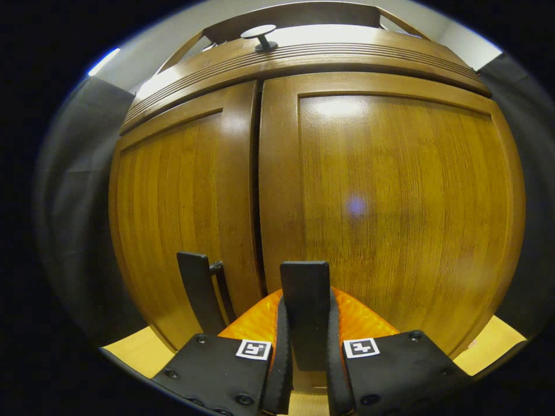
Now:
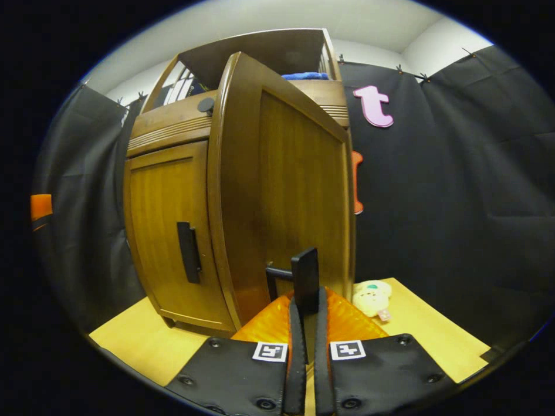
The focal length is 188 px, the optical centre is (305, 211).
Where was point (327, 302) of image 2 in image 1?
on the gripper
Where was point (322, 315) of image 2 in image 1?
on the gripper
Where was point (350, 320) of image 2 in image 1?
on the gripper
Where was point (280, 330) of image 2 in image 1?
on the gripper
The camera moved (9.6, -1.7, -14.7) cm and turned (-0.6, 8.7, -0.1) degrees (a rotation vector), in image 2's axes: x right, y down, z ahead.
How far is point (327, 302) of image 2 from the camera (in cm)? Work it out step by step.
Match in image 1: it moves with the camera, so can't triangulate
Depth by eye ~ 11.1 cm
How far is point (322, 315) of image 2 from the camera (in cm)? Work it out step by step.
Match in image 1: it moves with the camera, so can't triangulate
Depth by eye ~ 9.3 cm
